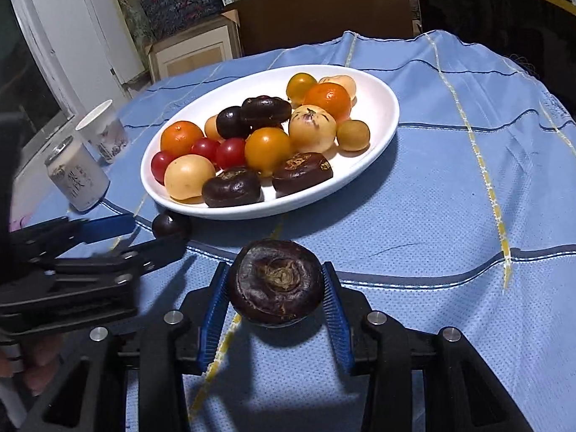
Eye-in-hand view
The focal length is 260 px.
Vertically in the frame, which direction is the white plate at pixel [376, 107] from the blue cloth at pixel [411, 234]: down or up? Up
Could you work out how the dark brown round fruit at pixel [275, 280] must move to reach the paper cup at pixel [100, 128], in terms of the camera's left/right, up/down and forward/back? [mm] Left by 255 mm, then up by 141 mm, then forward by 197 mm
Pick the dark brown round fruit at pixel [275, 280] as your reference: is the blue cloth at pixel [411, 234] to the left or to the right in the frame? Right
For a robot that picked up the white plate at pixel [376, 107], which way would it carry it to reach the paper cup at pixel [100, 128], left or right in the frame? Left
Is the dark brown round fruit at pixel [275, 280] more than 65 mm wide? Nope
Moving the dark brown round fruit at pixel [275, 280] so it sits at the white plate at pixel [376, 107]: farther from the camera, or closer to the camera? Farther
From where the camera sits, is the blue cloth at pixel [411, 234] farther or closer than the white plate at pixel [376, 107]? Closer
